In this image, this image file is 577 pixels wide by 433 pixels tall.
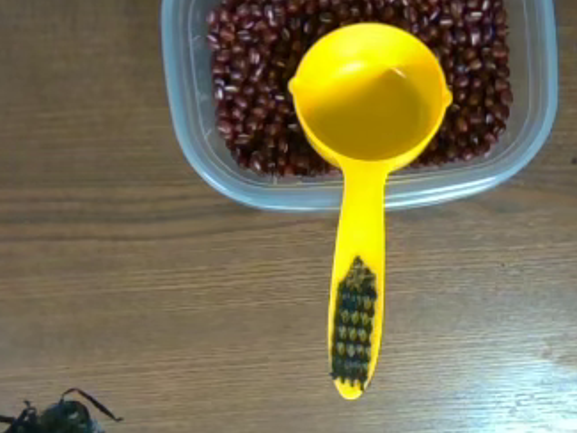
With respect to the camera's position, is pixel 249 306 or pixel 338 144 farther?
pixel 249 306

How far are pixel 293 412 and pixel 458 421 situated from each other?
0.094 metres

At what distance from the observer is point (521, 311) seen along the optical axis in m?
0.308

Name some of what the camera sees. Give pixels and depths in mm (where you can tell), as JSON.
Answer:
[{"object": "clear tub", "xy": [540, 57]}, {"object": "yellow scoop", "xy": [368, 93], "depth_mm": 246}, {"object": "bean stock", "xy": [260, 70], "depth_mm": 268}]

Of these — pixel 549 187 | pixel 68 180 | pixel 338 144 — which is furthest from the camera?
pixel 68 180

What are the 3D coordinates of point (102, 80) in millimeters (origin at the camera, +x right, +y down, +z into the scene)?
(-95, -70, 317)

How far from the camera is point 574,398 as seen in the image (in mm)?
310

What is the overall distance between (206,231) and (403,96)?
0.133 meters

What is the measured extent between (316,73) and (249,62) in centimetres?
3.6

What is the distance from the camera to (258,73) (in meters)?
0.268

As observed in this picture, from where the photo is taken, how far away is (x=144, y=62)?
1.031 ft

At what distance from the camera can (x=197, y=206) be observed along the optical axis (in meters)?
0.318

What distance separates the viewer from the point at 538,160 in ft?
0.986

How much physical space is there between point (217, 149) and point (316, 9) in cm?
8.1

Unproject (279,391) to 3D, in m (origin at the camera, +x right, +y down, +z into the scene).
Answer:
(-0.004, 0.097, 0.323)

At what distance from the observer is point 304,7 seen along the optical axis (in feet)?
0.879

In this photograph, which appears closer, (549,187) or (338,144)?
(338,144)

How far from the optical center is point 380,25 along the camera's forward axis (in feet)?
0.815
